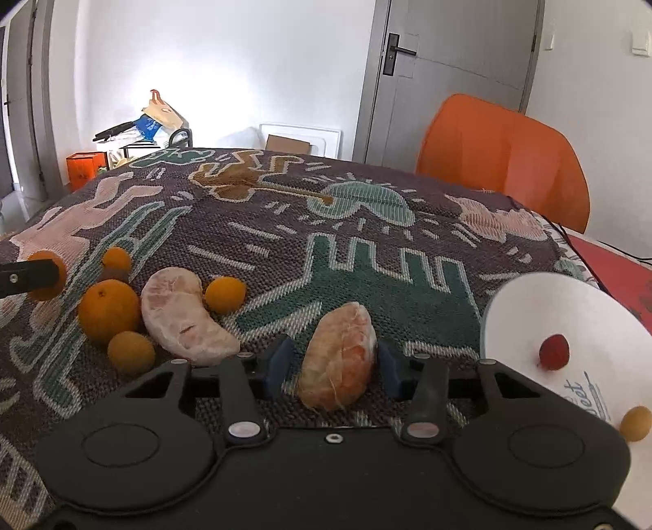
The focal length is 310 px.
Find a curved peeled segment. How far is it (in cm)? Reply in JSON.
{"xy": [177, 321], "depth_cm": 15.5}
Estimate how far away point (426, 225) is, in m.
0.31
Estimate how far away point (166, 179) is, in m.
0.34
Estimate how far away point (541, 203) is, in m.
0.62
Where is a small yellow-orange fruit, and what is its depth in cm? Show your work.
Location: (225, 293)
Edges: (216, 312), (233, 277)
Size in pixels = √((233 - 216)² + (312 - 277)²) = 39 px
True size ≈ 2.4 cm
Depth = focal length × true size / size in pixels = 310 × 2.4 / 39 = 19.1 cm
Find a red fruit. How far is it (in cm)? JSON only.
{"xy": [553, 352], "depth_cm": 15.5}
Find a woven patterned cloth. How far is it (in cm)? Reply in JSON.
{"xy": [316, 234], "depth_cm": 26.4}
